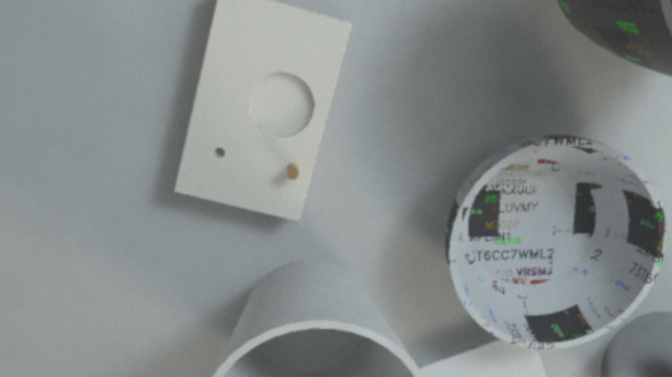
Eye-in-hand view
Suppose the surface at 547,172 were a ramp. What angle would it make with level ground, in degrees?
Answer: 0°
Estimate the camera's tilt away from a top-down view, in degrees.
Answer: 15°
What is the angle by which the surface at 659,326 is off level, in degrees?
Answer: 84°
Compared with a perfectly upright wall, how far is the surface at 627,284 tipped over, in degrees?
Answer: 7°
